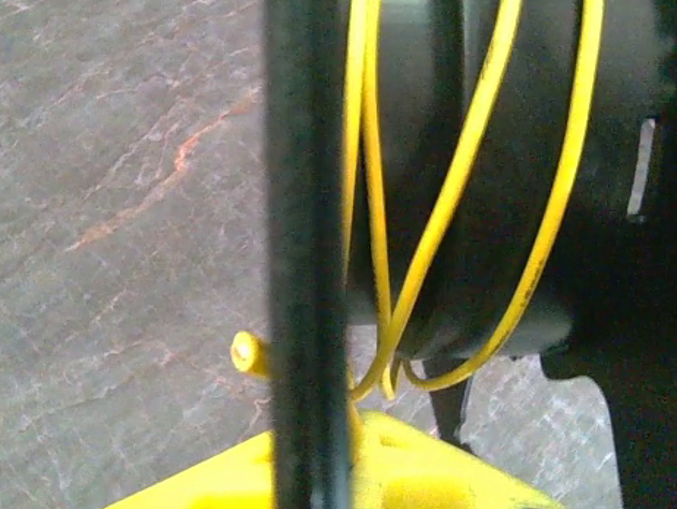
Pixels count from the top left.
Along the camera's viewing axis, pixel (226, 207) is 40.9 cm out.
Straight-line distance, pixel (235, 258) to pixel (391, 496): 33.9 cm.
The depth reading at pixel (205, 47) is 44.8 cm.
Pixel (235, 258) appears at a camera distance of 39.8 cm.
